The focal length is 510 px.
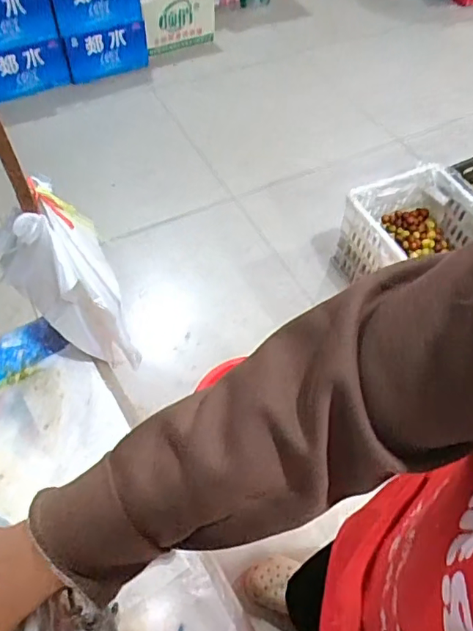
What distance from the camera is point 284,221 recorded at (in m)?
2.066

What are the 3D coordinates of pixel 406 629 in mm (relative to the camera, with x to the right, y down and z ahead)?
(99, 183, 311)

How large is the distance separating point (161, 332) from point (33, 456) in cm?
75.3

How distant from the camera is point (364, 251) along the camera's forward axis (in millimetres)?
1555

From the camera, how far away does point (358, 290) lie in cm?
29.7

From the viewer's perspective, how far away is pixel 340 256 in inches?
68.27

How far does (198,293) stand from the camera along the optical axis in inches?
63.58

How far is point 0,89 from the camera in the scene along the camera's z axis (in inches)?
90.46

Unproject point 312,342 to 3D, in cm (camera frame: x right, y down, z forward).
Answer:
(4.4, 1.5, 30.0)

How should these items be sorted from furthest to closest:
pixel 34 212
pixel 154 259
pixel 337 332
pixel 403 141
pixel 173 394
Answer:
1. pixel 403 141
2. pixel 154 259
3. pixel 173 394
4. pixel 34 212
5. pixel 337 332

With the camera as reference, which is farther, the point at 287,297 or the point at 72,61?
the point at 72,61

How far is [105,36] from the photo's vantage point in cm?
232.7

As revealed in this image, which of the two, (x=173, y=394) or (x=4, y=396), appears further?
(x=173, y=394)

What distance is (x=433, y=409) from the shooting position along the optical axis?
10.17 inches

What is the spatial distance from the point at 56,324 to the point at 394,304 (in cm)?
70.0

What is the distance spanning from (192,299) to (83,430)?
0.783m

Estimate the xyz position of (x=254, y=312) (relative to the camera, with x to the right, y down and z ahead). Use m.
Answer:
(0.056, -0.009, 1.614)

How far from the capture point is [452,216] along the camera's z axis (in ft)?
5.298

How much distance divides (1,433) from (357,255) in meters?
1.145

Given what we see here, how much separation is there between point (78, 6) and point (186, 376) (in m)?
1.756

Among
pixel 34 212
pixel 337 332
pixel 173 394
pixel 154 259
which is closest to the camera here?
pixel 337 332

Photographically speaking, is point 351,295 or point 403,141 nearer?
point 351,295

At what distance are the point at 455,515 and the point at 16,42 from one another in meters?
2.522
